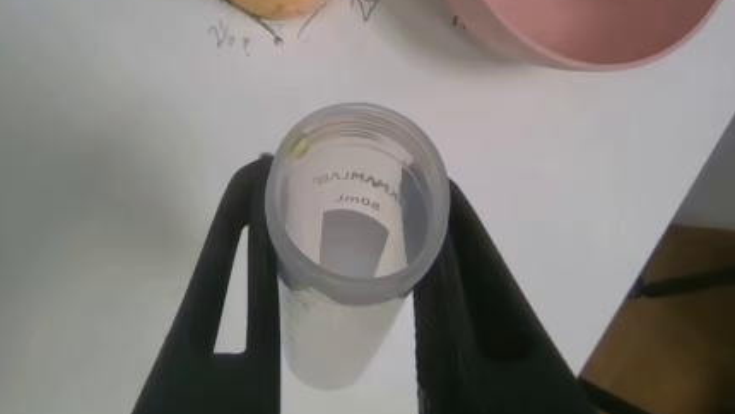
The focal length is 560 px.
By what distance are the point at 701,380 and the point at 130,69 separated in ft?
4.571

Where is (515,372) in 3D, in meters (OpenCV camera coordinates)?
(0.020, 0.023, 0.079)

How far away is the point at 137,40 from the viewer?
10.52 inches

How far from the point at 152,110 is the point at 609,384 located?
1.211m

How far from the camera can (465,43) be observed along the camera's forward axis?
0.321m

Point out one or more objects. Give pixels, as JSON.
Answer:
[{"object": "emptied tube", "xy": [351, 243]}]

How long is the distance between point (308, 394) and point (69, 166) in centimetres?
17.5

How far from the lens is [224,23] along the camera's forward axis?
28.0cm

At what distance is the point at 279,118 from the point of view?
0.955 feet

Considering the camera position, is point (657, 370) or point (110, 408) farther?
point (657, 370)

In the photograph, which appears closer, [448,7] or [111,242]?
[111,242]

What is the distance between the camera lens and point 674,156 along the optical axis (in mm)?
368

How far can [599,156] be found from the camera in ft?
1.153

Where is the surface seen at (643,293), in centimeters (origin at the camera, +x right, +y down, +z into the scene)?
(54.6, 17.2, 118.5)

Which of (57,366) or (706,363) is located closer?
(57,366)

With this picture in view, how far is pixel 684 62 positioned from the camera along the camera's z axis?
1.203 ft

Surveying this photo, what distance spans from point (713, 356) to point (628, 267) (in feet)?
3.733

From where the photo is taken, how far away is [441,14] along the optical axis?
316 millimetres
